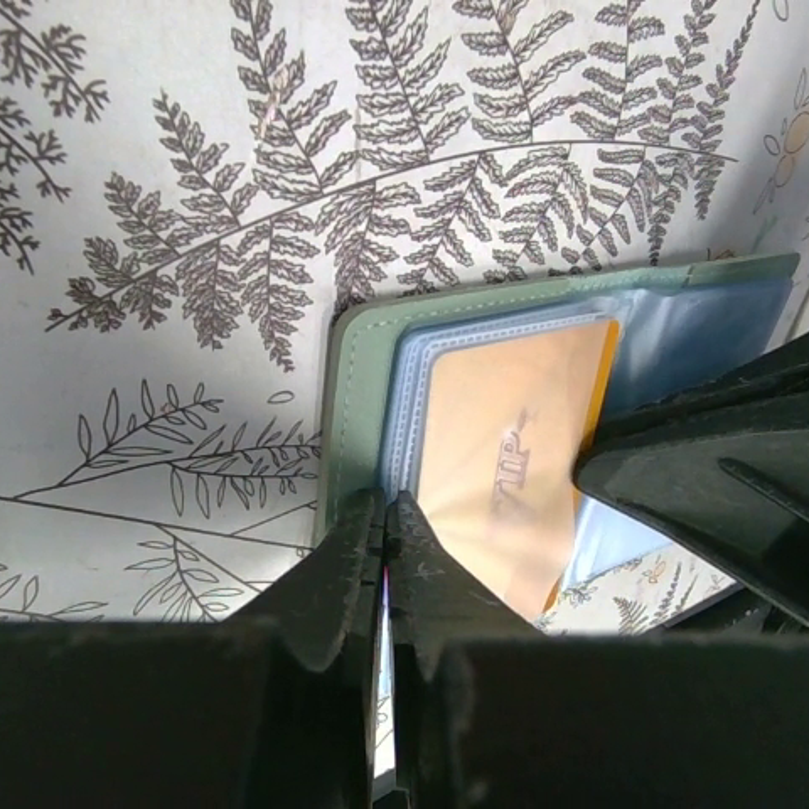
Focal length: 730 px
To bring the green cover @ (371, 327) to the tan credit card @ (516, 388), should the robot move it toward the left or the right side of the image?
right
Would a 3 centimetres forward shift leave the gripper's fingertips beyond the green cover @ (371, 327)?
yep
